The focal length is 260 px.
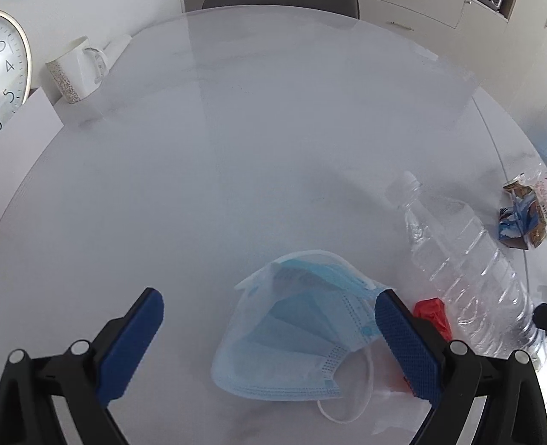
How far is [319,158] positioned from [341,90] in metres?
0.145

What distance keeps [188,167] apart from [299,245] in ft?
0.447

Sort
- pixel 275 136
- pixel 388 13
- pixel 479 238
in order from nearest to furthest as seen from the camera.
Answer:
pixel 479 238 → pixel 275 136 → pixel 388 13

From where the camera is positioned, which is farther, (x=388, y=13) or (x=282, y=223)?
(x=388, y=13)

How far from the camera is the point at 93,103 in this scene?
0.317 metres

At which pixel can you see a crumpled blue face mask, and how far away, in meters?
[295,341], 0.169 meters

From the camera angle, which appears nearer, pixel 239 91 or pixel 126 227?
pixel 126 227

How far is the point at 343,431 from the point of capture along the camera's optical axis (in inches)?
5.62

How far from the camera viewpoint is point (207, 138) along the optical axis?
270 millimetres

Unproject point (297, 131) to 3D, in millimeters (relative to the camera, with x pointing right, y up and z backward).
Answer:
(27, 101, -280)

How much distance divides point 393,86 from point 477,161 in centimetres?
17.5

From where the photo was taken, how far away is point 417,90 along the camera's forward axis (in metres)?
0.351

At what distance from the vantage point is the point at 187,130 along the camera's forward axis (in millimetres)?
278

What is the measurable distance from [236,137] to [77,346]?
0.825 ft

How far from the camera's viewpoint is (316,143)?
0.271m

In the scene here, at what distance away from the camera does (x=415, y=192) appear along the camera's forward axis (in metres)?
0.247

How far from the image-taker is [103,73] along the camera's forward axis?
32.8cm

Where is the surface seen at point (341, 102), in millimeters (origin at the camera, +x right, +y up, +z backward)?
(89, 158, -312)
